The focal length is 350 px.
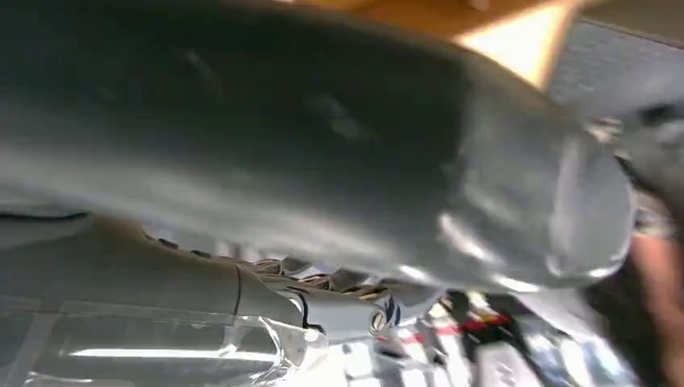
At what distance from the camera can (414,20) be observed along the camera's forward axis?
0.223m

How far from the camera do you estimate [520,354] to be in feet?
5.133

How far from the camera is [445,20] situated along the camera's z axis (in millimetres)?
213

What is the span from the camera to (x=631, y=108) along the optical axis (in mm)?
568
